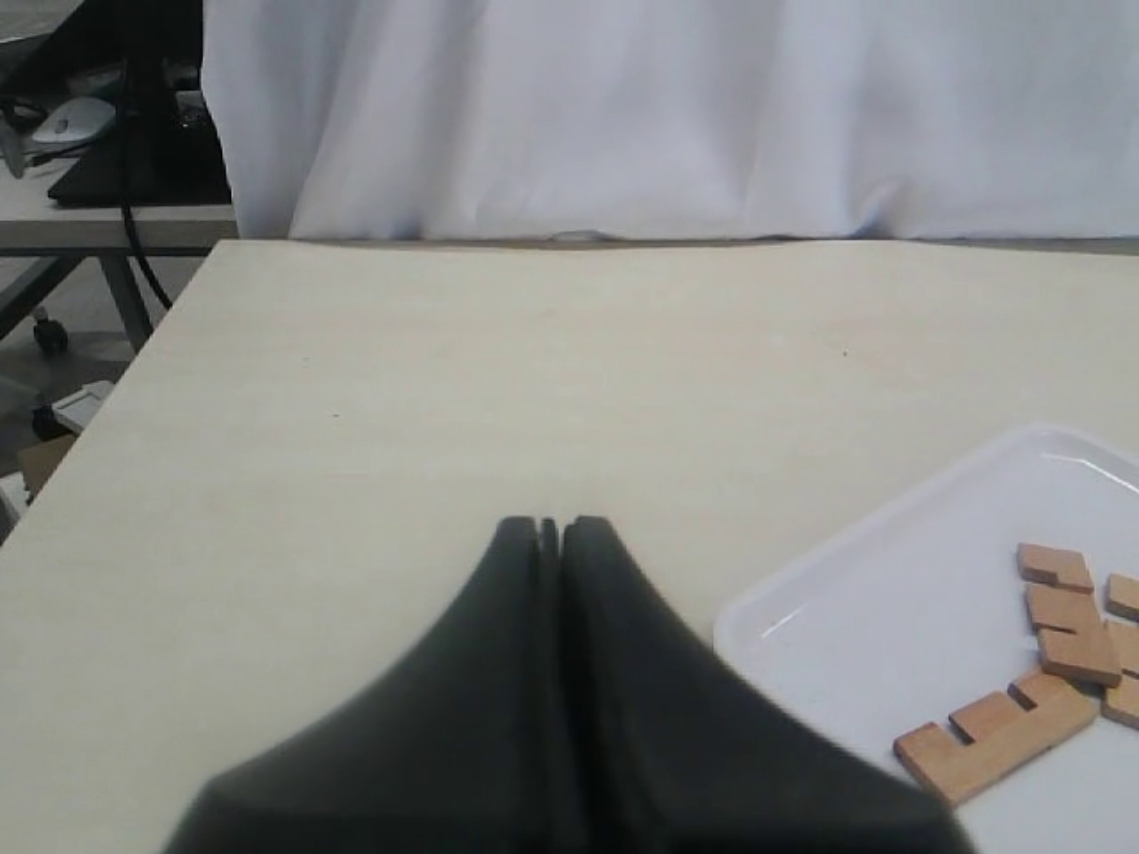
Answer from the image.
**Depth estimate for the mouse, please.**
719 millimetres

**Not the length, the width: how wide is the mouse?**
56 millimetres

